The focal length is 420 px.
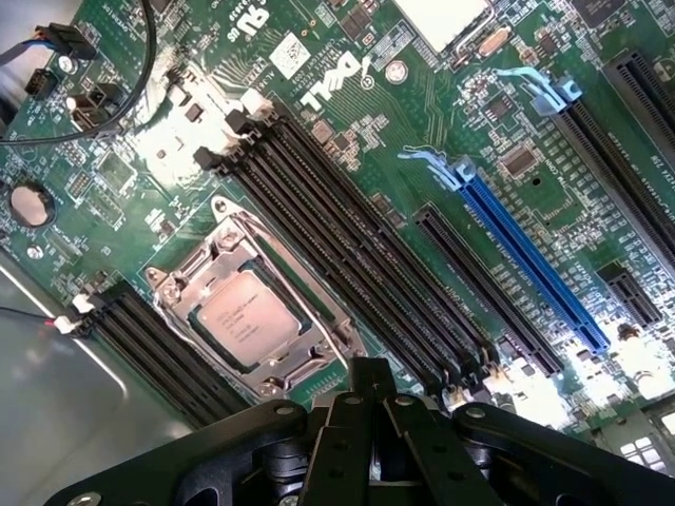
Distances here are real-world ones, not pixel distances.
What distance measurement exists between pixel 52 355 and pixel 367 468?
0.684ft

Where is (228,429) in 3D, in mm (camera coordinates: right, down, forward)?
(-25, 40, 95)

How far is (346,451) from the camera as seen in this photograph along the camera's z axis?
0.274 ft

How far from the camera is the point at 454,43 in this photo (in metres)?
0.147

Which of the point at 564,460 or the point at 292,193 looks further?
the point at 292,193

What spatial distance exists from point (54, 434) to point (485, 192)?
0.733 ft

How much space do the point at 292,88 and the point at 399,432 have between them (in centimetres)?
13.3

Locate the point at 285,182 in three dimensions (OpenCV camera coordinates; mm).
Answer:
(-22, -32, 175)

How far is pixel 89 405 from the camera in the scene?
215mm

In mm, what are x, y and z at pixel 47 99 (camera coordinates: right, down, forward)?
(-133, -73, 189)

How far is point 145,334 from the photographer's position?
22.2cm

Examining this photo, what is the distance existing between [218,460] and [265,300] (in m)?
0.110

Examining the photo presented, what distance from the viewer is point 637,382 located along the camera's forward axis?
0.586ft

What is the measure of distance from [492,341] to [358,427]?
0.112m

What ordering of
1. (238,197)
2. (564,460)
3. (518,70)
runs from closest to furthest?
(564,460)
(518,70)
(238,197)

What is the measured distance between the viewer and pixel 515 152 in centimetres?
15.7

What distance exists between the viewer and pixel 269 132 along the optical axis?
0.170m

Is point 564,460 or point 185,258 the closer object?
point 564,460

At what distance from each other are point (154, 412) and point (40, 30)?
0.643 ft

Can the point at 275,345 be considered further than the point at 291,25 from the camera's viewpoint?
Yes

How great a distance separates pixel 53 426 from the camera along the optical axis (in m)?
0.198

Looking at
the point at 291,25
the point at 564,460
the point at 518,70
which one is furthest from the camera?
the point at 291,25

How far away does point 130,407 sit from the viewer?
232 mm
